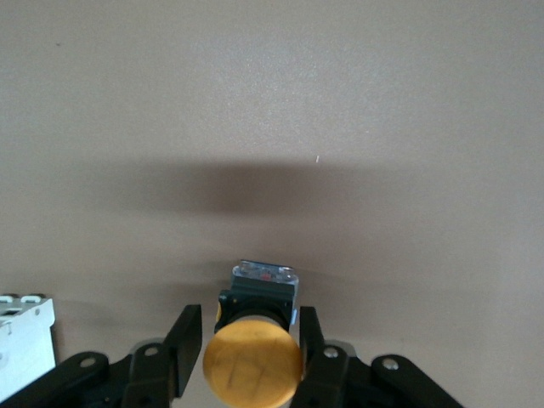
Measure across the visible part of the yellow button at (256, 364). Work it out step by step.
True size ≈ 3.8 cm
Endpoints: (203, 364), (302, 364)
Size in the image = 302 - 203 = 99 px
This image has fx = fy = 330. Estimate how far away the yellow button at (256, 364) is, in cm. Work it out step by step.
Distance from the camera = focal length * true size / size in the image = 330 * 3.8 / 99 = 12.7 cm
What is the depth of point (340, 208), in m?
0.192
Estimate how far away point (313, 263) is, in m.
0.198
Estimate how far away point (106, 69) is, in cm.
18.0
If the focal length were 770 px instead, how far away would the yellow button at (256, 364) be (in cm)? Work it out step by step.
Distance from the camera = focal length * true size / size in the image = 770 * 3.8 / 99 = 29.6 cm
